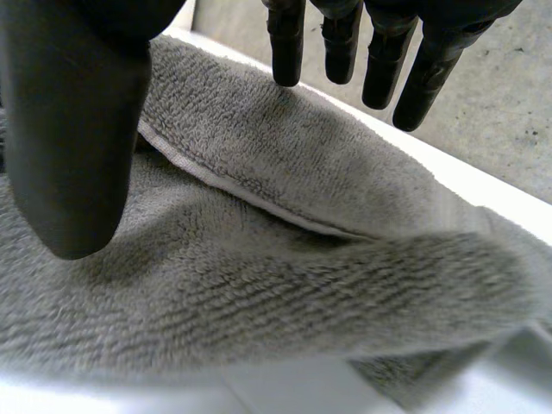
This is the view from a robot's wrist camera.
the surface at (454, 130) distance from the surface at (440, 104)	4.8 cm
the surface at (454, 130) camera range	54.5 cm
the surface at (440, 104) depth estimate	54.9 cm
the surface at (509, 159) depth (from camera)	50.5 cm
